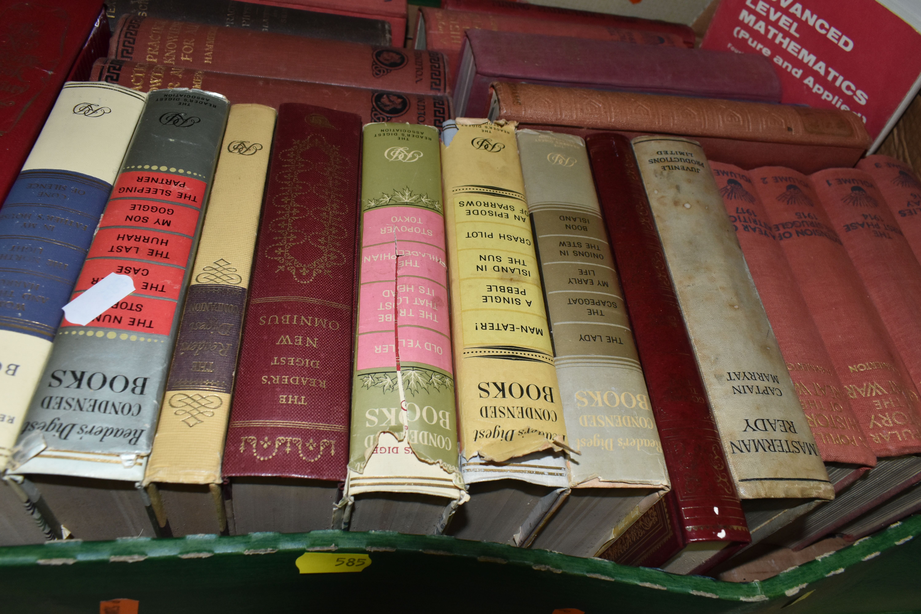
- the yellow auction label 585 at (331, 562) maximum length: 31 mm.
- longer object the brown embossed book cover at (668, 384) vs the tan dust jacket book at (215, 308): The brown embossed book cover.
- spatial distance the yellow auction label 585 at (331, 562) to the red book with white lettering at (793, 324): 256 mm.
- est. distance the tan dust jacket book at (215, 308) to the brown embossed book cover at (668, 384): 206 mm.
